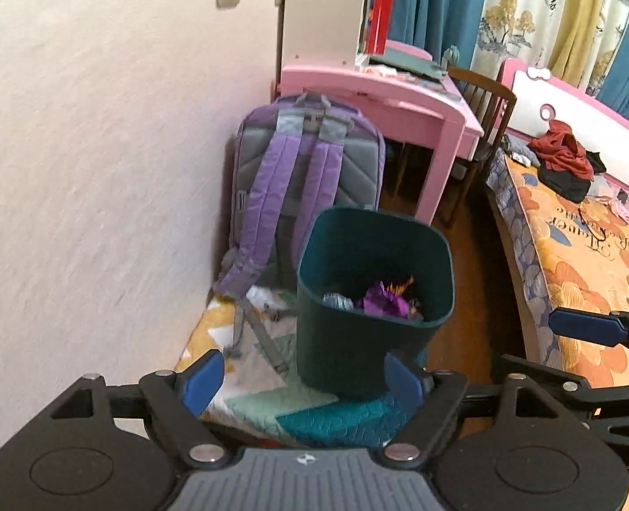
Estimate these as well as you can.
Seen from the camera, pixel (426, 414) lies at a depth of 7.1 cm.
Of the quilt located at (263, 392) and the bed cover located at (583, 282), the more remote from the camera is the bed cover.
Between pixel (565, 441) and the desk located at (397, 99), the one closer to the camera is pixel (565, 441).
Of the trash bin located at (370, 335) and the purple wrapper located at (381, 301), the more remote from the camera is the purple wrapper.
